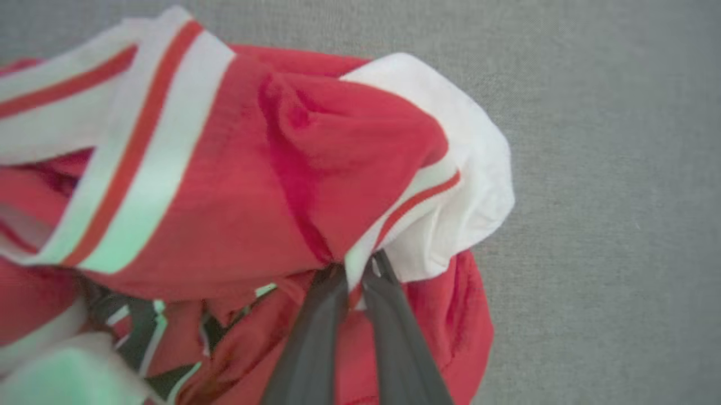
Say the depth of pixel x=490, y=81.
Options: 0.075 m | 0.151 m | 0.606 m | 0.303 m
0.151 m
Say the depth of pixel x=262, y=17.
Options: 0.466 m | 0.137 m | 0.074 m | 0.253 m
0.137 m
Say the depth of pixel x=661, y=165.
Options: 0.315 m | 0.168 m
0.168 m
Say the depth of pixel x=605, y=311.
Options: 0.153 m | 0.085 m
0.153 m
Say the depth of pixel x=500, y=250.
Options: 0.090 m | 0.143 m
0.143 m
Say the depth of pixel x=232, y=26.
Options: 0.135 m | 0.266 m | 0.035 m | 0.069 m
0.135 m
